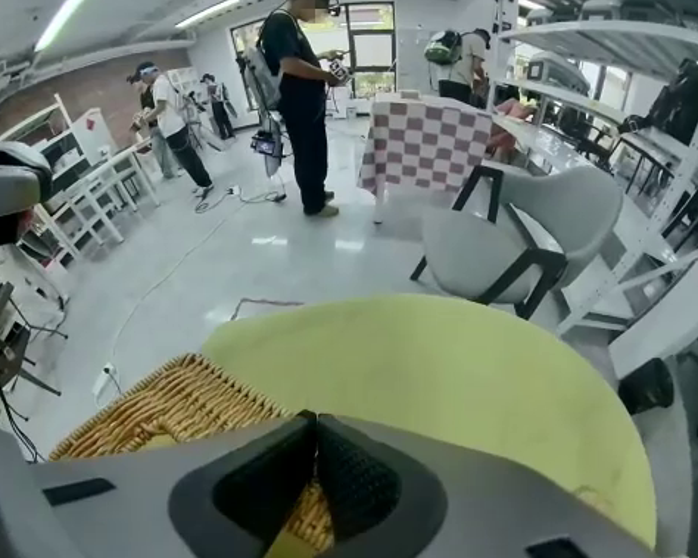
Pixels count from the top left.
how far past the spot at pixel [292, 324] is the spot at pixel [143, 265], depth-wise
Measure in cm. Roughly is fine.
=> 118
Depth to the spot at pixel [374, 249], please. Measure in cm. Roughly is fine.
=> 139
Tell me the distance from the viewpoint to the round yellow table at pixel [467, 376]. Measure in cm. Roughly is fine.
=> 17
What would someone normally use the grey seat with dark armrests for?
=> It is a chair, normally used for sitting on.
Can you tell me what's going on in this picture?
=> A gripper is held over a rounded yellow-green surface and a woven basket in a bright workshop-like room, where several people are standing and working among tables, shelves and cables.
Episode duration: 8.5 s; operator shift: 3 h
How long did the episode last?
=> The episode lasted 8.5 s.
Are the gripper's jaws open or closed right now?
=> The gripper's jaws are closed, with their tips together.
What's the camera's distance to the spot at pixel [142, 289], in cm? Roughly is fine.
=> 121
